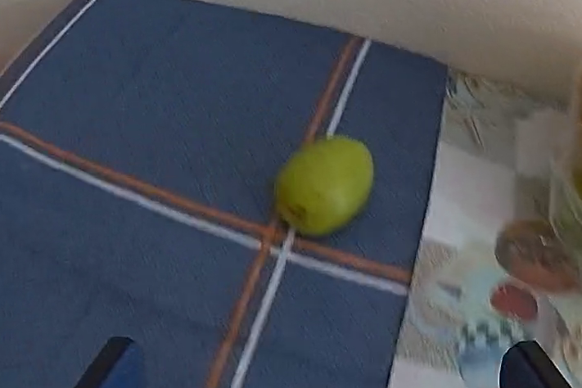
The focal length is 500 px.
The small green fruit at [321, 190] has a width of 0.05 metres.
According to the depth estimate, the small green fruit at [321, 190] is 0.22 metres from the camera.
